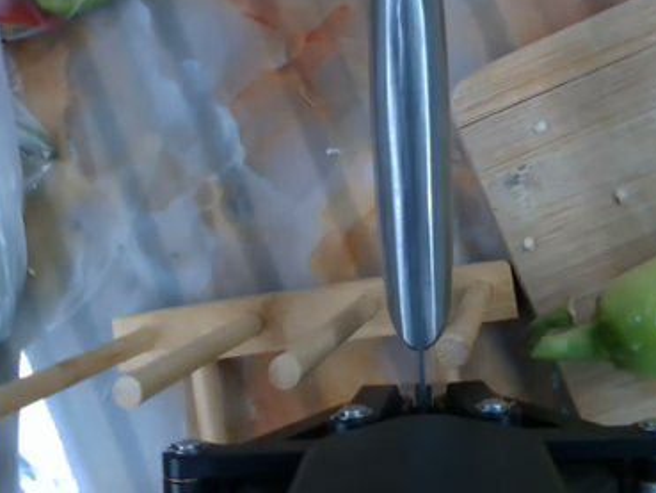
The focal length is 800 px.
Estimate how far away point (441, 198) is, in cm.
15.5
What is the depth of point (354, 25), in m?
0.316
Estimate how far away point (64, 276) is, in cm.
33.5
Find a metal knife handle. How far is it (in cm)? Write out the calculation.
Location: (408, 9)
Endpoints: (374, 134), (449, 132)
Apparent size = √((449 − 374)² + (134 − 132)²) = 75 px
Real size ≈ 1.4 cm
Distance = focal length × real size / apparent size = 800 × 1.4 / 75 = 14.9 cm
